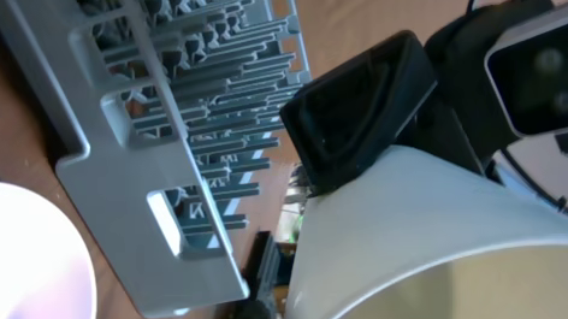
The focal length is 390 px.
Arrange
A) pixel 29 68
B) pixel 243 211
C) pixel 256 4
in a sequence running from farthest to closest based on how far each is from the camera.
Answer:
pixel 256 4 → pixel 243 211 → pixel 29 68

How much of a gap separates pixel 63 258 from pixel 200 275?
0.351ft

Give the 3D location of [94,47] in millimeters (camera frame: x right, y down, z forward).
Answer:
(-111, -65, 230)

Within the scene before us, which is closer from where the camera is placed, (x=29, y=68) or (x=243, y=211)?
(x=29, y=68)

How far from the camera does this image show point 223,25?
0.565 meters

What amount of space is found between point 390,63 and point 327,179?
4.8 cm

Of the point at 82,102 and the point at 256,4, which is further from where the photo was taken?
the point at 256,4

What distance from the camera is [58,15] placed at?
222 mm

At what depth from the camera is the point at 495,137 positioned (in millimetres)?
171

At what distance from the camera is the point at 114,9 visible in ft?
0.705

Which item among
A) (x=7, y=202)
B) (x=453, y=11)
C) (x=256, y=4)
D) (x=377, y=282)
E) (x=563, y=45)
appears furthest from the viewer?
(x=453, y=11)

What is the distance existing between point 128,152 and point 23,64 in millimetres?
82

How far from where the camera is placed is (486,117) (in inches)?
6.71

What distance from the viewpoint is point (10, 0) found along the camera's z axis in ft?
0.722

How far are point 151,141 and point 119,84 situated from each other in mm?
39

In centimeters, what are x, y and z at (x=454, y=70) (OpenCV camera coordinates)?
(7.4, -3.8, 17.2)

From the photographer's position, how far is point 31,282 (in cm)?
21.8

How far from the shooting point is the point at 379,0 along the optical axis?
75.4cm

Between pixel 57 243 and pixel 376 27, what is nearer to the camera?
pixel 57 243

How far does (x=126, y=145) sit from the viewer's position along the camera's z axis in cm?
25.4

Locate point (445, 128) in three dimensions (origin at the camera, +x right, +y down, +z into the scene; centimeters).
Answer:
(6.9, -1.3, 16.8)

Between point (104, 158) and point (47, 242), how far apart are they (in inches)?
2.64

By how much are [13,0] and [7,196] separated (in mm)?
114
